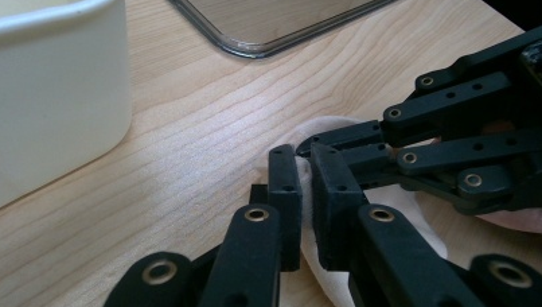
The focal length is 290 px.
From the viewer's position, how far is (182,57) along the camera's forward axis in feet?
0.582

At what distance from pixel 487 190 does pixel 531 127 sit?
0.120 ft

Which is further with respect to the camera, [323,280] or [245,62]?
[245,62]

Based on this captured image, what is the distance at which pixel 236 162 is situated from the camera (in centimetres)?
15.1

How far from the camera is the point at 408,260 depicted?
0.054 m

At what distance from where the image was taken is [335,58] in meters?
0.221

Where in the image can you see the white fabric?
[310,213]

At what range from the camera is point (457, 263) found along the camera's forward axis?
0.160m

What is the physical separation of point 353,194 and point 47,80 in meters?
0.088

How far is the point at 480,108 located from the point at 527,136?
0.075ft

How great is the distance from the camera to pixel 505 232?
0.182m

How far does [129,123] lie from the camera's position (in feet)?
0.443

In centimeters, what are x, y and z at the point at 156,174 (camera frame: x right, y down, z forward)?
(-5.3, 1.0, 13.6)

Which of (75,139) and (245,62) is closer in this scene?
(75,139)

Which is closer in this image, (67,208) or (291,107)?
(67,208)

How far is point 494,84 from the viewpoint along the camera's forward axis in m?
0.116

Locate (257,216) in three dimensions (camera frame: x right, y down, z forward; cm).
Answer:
(-0.3, 1.5, 6.9)

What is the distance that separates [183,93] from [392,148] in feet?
0.370
